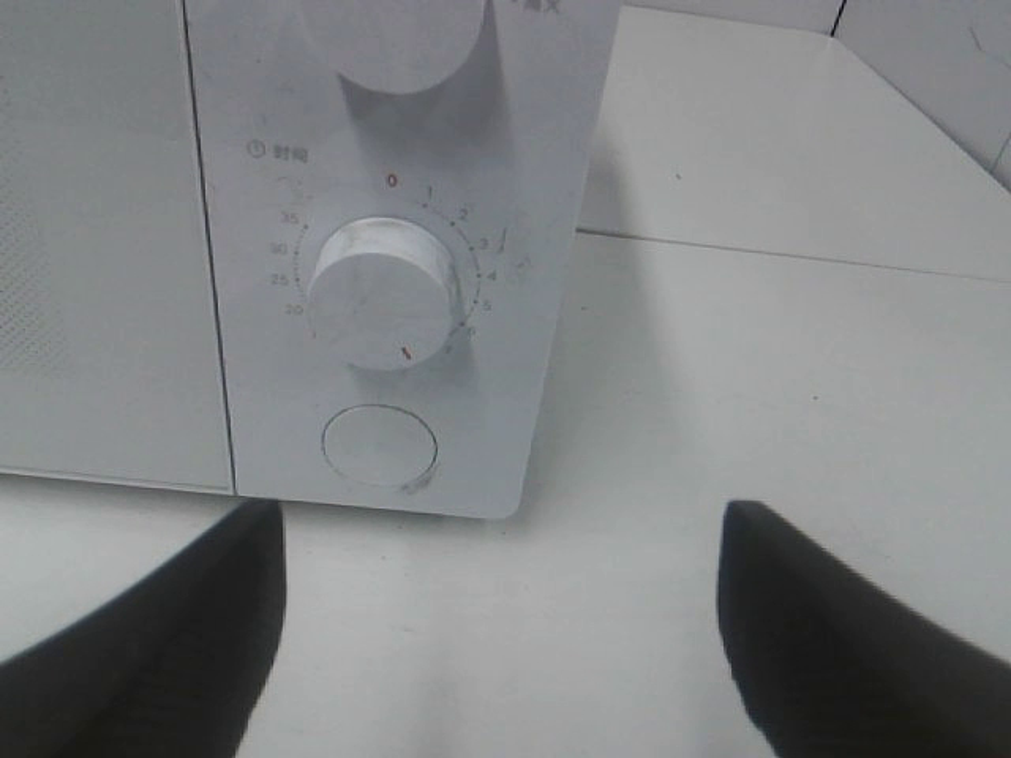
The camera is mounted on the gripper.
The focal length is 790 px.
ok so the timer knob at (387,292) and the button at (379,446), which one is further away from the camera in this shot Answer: the button
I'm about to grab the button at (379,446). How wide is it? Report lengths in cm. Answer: 3.6 cm
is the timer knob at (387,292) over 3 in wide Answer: no
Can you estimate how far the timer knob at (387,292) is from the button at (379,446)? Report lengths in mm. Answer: 70 mm
